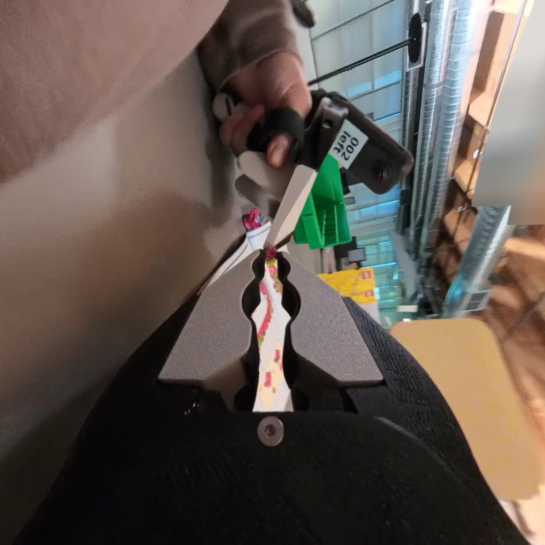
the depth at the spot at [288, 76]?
0.175 m
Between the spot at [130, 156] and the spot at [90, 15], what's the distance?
0.062 m
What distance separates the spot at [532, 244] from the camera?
3.329 m
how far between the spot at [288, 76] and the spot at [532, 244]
4.922 m
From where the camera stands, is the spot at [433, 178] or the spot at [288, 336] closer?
The spot at [288, 336]
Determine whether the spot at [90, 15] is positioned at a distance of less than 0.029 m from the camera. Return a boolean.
False
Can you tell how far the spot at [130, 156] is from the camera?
0.117 m
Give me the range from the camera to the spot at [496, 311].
4.076 m
